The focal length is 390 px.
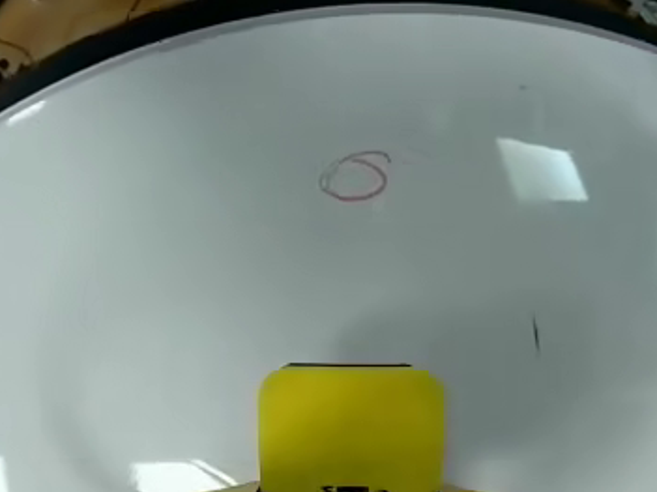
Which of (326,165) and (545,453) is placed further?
(326,165)

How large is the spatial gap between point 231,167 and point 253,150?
0.015m

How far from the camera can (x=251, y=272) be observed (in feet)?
0.581

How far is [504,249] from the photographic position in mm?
175

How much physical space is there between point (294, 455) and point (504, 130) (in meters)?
0.198

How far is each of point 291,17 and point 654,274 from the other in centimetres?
28.2

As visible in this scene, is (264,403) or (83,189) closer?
(264,403)

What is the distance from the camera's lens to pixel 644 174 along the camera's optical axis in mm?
192

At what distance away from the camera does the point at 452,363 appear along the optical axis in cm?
15.7

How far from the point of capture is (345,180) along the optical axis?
0.192 m

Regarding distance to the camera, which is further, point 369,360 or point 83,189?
point 83,189

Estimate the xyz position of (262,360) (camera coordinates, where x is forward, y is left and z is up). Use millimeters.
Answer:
(162, 28, -48)

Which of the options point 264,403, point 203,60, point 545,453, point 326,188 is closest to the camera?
point 264,403

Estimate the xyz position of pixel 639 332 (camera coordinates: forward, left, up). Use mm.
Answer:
(156, -163, -37)

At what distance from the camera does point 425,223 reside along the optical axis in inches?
7.16

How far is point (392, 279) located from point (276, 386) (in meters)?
0.091

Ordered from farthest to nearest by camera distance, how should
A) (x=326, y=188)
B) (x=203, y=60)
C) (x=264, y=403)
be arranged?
(x=203, y=60) → (x=326, y=188) → (x=264, y=403)

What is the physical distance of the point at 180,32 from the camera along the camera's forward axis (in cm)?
25.1

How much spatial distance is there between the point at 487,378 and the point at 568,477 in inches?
2.57

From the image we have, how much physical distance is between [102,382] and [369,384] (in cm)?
14.2

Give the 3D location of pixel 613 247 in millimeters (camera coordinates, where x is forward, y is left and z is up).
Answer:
(174, -153, 6)

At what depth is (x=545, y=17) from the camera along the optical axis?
249mm

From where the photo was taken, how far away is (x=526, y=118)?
20.6 centimetres
